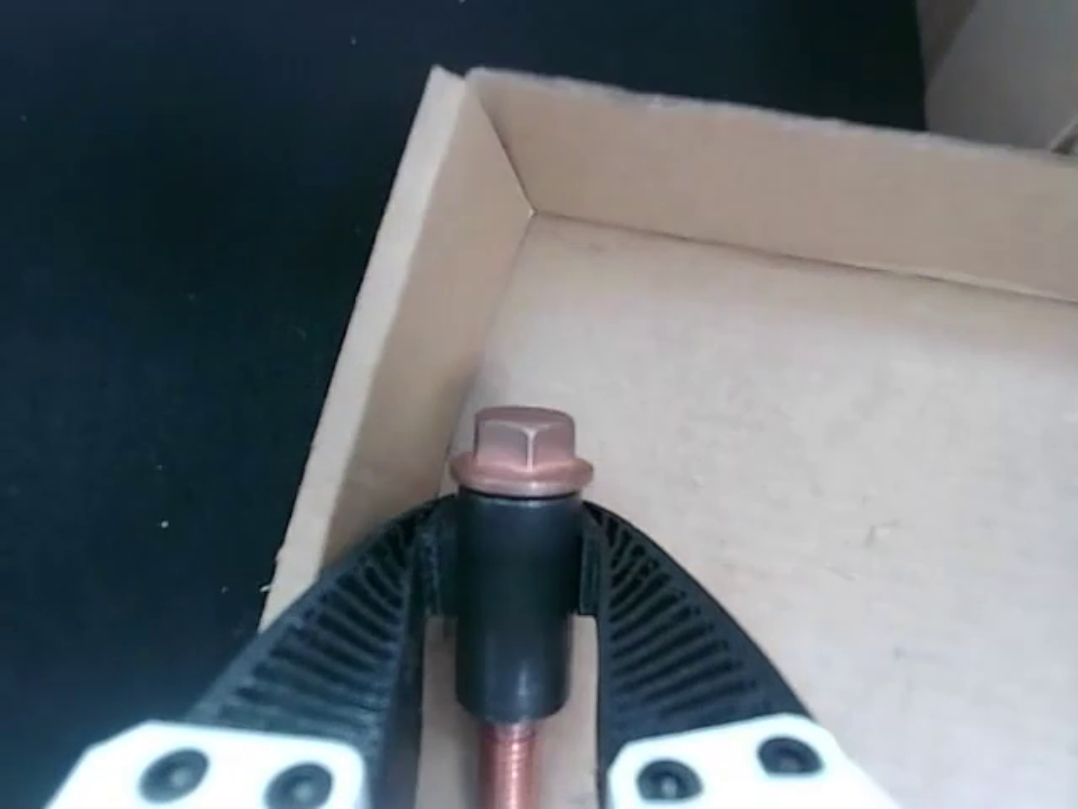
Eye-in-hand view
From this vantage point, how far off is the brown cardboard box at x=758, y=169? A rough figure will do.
12 cm.
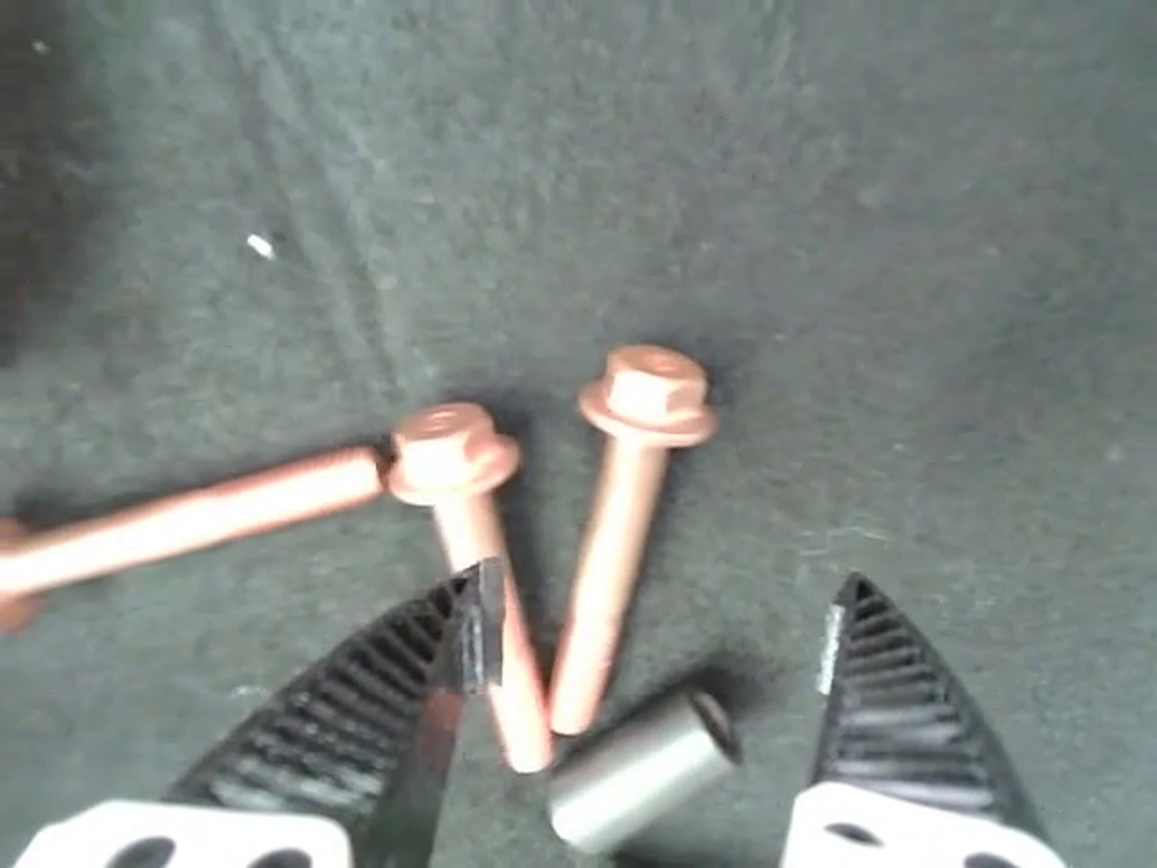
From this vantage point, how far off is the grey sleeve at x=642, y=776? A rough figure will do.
15 cm.
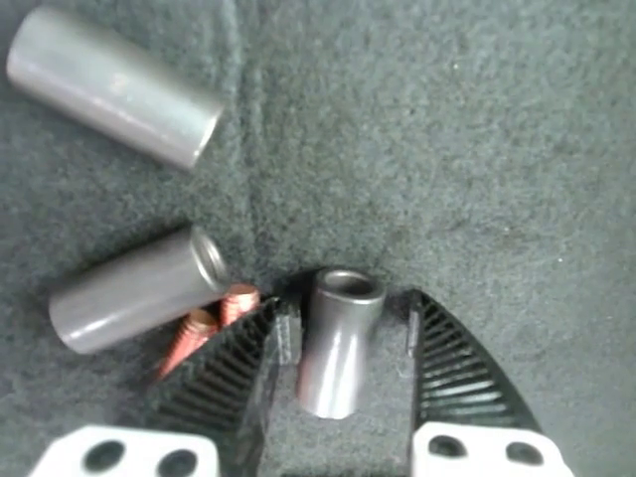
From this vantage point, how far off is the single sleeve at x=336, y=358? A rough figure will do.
12 cm.
